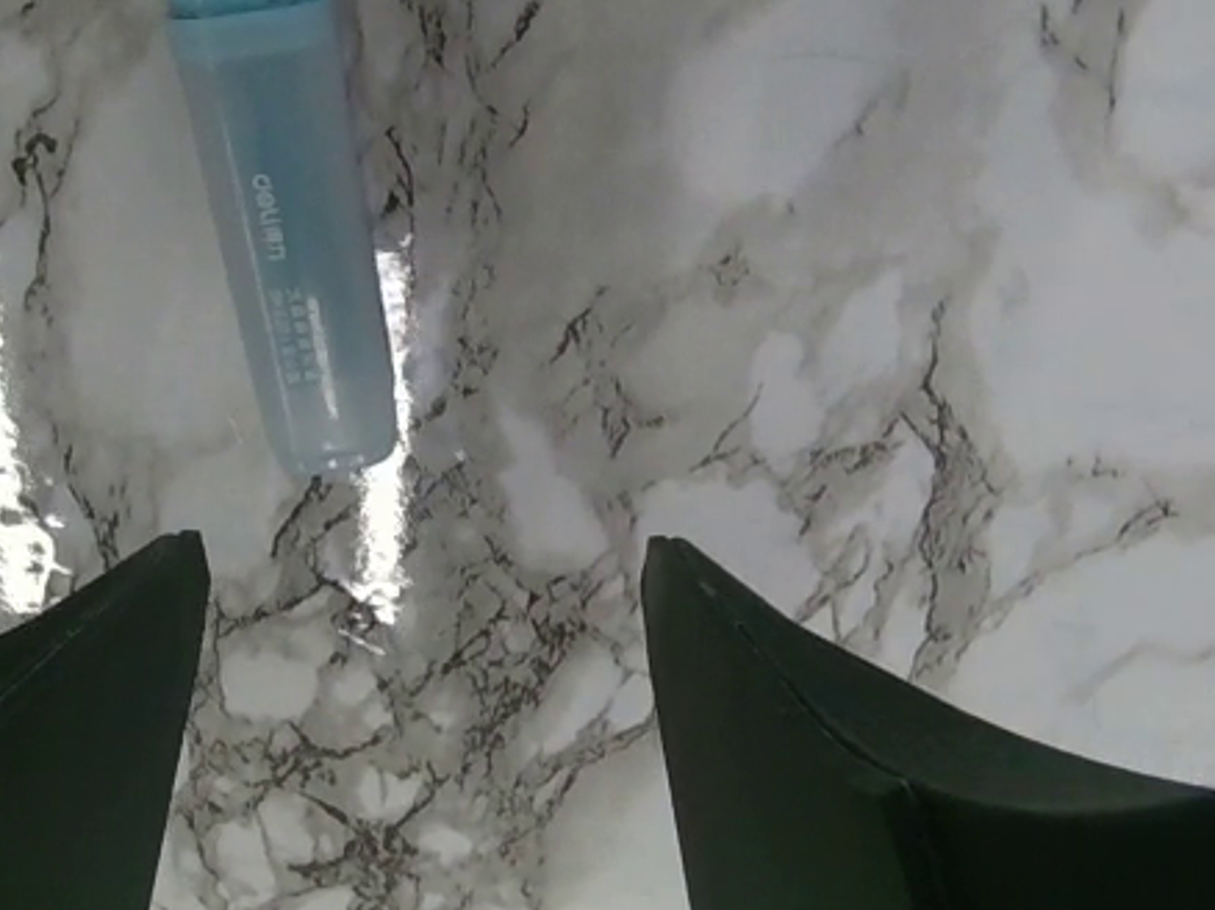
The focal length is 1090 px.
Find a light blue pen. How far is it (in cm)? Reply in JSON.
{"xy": [253, 23], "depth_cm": 15.2}
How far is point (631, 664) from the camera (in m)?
0.241
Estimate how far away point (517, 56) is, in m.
0.170
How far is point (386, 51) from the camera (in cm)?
16.7
